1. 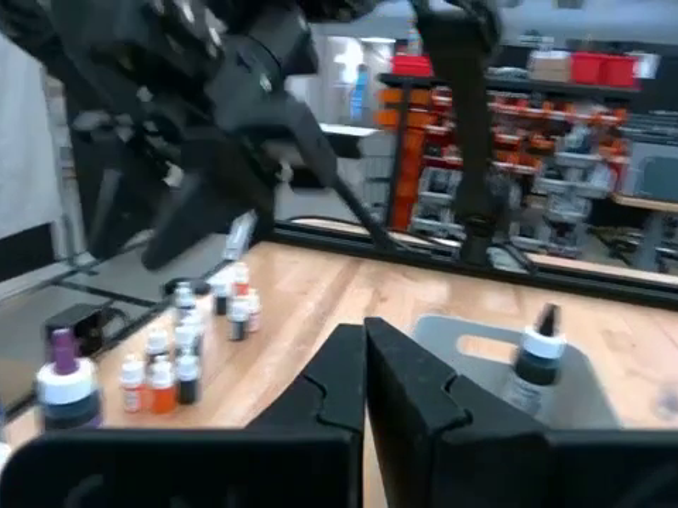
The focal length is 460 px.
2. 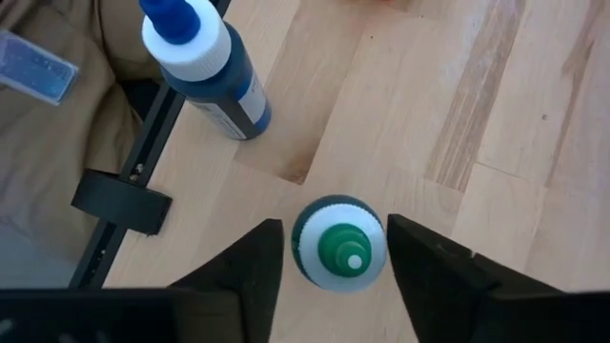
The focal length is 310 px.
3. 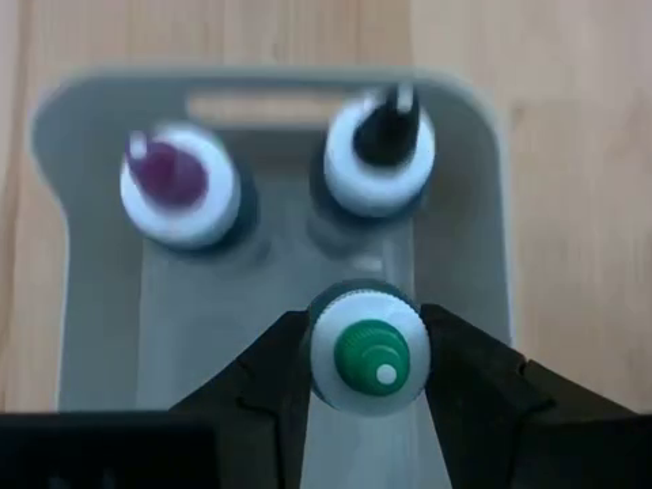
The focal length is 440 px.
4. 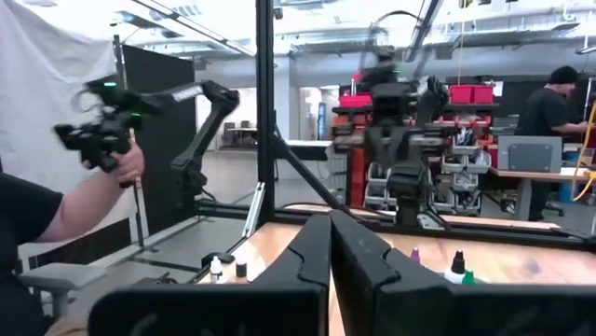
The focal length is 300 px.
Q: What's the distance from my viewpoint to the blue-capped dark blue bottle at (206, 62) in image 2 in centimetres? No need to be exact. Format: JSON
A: {"value_cm": 11}
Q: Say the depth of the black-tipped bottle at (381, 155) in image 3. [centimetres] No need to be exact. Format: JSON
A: {"value_cm": 10}
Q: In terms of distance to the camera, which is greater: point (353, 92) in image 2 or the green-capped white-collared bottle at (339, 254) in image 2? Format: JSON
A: {"value": "point (353, 92) in image 2"}
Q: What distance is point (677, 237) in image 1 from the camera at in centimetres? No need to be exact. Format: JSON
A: {"value_cm": 328}
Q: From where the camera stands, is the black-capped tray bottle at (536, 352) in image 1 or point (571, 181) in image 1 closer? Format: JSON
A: {"value": "black-capped tray bottle at (536, 352) in image 1"}
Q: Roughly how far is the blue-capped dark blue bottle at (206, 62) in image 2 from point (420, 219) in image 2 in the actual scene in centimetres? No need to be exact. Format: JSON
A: {"value_cm": 15}
